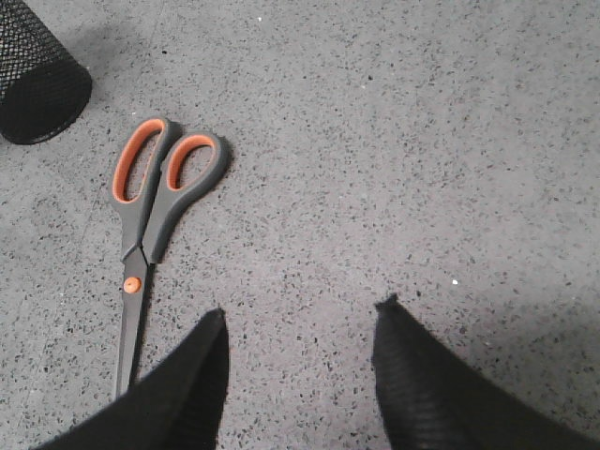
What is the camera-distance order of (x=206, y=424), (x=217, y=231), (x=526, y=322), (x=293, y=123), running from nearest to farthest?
1. (x=206, y=424)
2. (x=526, y=322)
3. (x=217, y=231)
4. (x=293, y=123)

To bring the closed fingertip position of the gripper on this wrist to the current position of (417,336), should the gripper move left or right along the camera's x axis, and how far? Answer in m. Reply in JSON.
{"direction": "right", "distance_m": 0.022}

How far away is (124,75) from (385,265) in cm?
26.2

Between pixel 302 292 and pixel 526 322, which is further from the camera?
pixel 302 292

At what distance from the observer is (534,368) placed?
215 millimetres

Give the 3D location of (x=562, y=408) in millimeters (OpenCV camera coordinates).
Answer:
(115, 86, 206)

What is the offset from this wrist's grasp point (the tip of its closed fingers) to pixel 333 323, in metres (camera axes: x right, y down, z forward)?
(0.015, 0.026, 0.127)

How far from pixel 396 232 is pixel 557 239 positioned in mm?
81

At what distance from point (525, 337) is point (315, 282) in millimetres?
108

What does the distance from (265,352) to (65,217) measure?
0.175 m

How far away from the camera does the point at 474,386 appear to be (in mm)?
76

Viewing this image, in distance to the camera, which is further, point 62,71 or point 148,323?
point 62,71

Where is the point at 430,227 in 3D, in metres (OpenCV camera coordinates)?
(0.071, 0.007, 0.256)

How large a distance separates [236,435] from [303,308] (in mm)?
70

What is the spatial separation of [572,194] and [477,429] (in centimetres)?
22.3

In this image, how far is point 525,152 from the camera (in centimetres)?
26.4

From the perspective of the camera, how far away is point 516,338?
0.729 feet

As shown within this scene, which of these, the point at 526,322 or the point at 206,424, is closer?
the point at 206,424

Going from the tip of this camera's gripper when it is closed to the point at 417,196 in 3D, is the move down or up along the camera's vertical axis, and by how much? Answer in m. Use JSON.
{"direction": "up", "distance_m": 0.043}

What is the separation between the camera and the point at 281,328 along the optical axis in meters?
0.249

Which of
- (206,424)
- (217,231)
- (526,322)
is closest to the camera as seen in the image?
(206,424)

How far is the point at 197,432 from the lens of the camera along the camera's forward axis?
0.082 m

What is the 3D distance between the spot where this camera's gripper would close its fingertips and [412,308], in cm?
13.5

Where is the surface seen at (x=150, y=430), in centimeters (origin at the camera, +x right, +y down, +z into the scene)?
(-2.2, 3.1, 6.6)

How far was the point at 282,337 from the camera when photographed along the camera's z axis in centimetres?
24.7

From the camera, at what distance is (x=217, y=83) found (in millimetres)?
344

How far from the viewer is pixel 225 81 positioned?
343 millimetres
